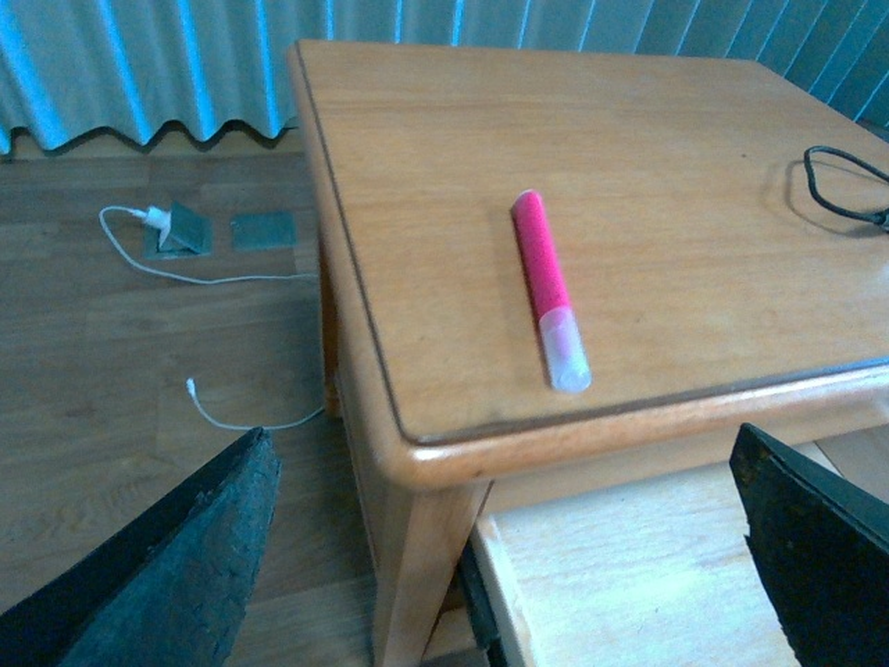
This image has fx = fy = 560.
**Find the true width of the pink marker. Measure in millimetres. Leave out the unit.**
16

**please estimate depth for the pink marker
Measure in millimetres. Leave out the unit.**
239

